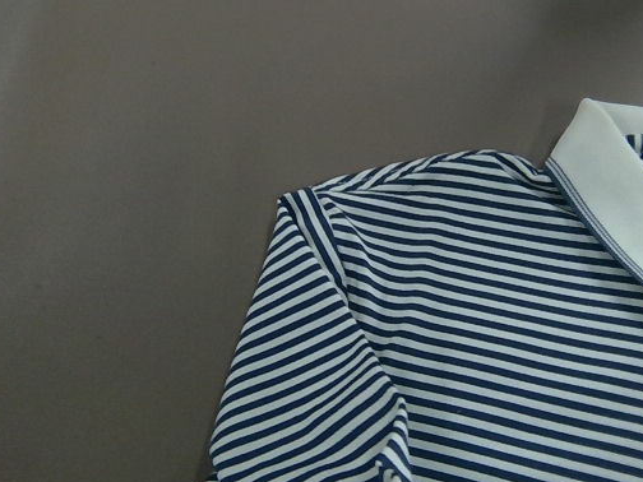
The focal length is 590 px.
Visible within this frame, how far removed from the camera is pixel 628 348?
0.24 metres

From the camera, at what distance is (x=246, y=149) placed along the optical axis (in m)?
0.30

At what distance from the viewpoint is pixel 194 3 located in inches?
13.71

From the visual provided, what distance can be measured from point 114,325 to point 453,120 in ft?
0.62

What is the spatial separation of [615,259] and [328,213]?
0.13 metres

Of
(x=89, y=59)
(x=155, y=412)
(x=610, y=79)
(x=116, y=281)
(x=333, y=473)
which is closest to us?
(x=333, y=473)

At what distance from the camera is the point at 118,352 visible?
10.20 inches

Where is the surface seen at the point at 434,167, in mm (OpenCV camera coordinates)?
(53, -34, 274)

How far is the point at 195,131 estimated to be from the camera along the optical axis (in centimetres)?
30.7

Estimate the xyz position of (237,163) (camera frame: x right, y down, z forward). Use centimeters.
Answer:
(-4.1, -3.8, 29.6)

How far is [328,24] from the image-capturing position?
33.1 cm

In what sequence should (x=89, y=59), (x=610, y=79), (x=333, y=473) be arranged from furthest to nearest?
1. (x=89, y=59)
2. (x=610, y=79)
3. (x=333, y=473)

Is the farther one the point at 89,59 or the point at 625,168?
the point at 89,59

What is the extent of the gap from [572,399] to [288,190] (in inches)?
6.10

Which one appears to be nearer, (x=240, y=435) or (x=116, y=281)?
(x=240, y=435)

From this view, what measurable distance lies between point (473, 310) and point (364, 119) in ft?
0.37

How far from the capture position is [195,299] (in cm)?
26.7

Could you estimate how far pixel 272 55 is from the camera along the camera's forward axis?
1.067 ft

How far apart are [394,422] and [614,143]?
6.23 inches

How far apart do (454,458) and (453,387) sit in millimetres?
27

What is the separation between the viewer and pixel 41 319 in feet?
0.88

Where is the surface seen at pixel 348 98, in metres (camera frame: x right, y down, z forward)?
(0.014, -0.074, 0.308)
